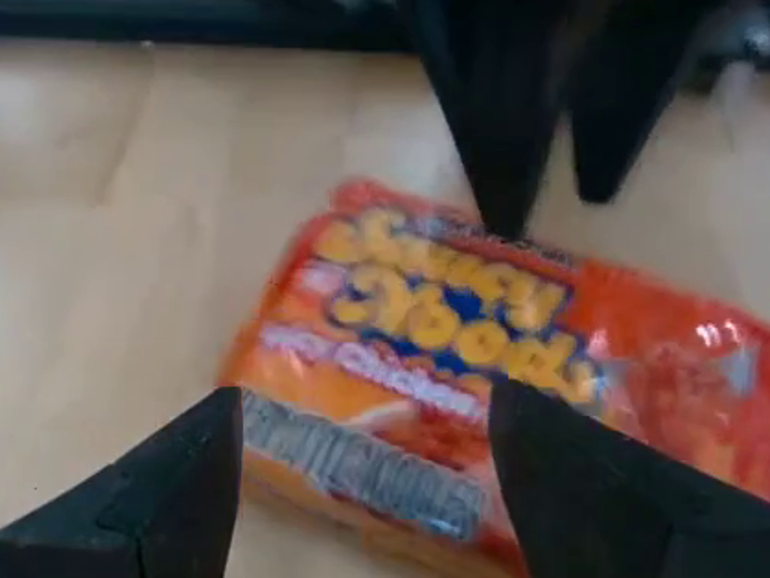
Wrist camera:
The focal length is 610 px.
After going 160 millimeters forward, am I still short of the red Maruchan packet at (419,308)? Write 1 for yes and 0 for no. 0
Should the TCP slide left or right to align with the red Maruchan packet at (419,308)? Tell me briefly. Right for the red Maruchan packet at (419,308).
